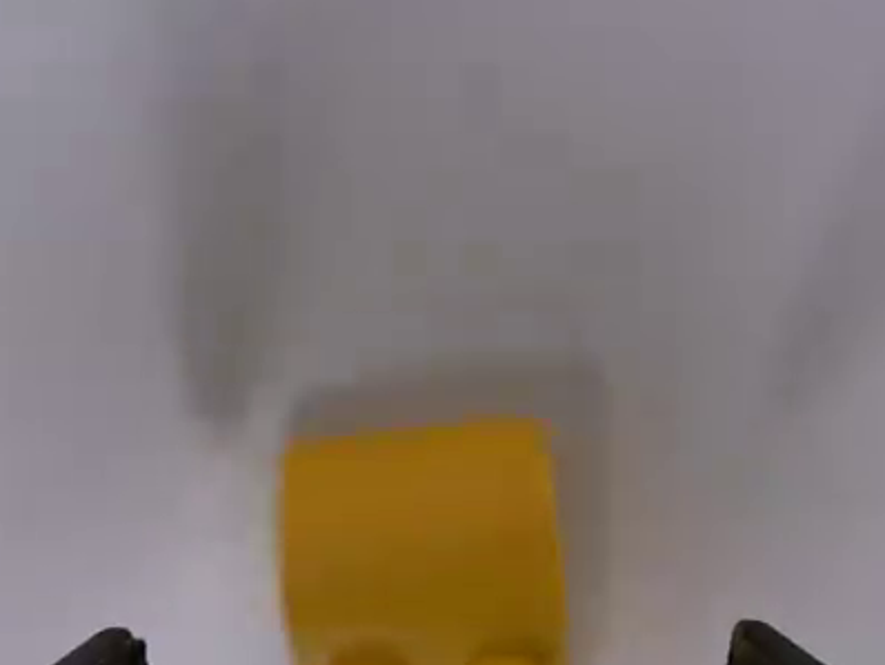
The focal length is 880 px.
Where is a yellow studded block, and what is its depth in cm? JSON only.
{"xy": [419, 548], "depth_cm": 9.3}
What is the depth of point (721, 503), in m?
0.117
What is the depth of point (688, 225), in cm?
9.4
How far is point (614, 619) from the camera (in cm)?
12.9
